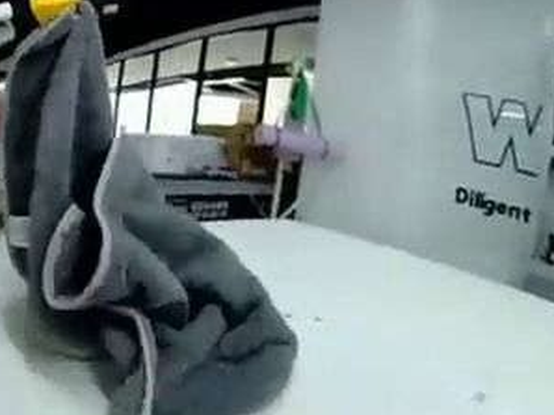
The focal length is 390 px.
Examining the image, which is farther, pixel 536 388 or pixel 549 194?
pixel 549 194

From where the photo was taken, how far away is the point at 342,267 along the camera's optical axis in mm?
713

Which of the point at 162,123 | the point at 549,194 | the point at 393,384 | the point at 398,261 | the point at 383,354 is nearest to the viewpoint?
the point at 393,384

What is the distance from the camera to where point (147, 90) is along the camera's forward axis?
17.528 feet

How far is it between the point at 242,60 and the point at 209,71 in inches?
21.59

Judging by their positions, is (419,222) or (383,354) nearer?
(383,354)

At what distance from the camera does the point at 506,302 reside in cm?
65.3

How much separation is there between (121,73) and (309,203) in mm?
4512

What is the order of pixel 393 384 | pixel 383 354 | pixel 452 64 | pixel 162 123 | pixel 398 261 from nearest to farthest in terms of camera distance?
pixel 393 384 < pixel 383 354 < pixel 398 261 < pixel 452 64 < pixel 162 123

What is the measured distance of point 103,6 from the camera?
2.002 feet

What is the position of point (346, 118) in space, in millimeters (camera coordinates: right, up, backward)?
(506, 648, -2764)

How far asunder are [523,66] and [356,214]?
63.57 inches

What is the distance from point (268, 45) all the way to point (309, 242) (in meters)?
3.631

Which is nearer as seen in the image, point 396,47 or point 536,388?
point 536,388

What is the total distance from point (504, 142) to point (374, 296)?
2.187m

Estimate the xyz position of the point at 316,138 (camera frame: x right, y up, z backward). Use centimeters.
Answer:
(25.6, 43.8, -246.5)

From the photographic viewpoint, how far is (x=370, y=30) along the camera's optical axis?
8.579 feet

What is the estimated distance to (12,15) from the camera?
239 millimetres

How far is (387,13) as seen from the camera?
8.331 feet

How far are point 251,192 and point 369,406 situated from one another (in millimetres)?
2500

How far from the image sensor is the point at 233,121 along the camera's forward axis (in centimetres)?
434.2

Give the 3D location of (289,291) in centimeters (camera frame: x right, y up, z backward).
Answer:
(1.7, -11.3, -52.8)

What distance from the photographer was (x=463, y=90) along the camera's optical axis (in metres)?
2.353
